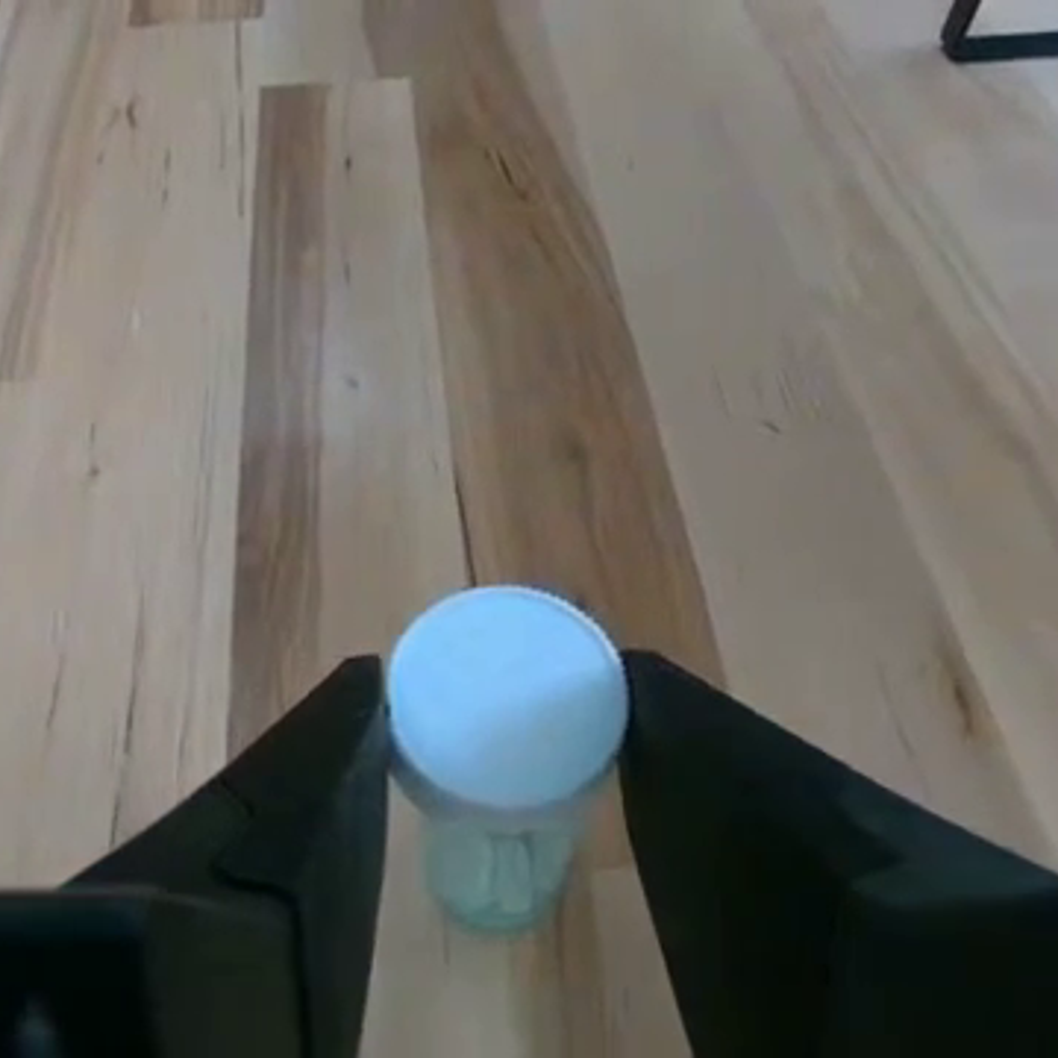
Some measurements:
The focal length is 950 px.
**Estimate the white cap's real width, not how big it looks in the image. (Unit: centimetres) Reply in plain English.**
Maybe 2.4 cm.

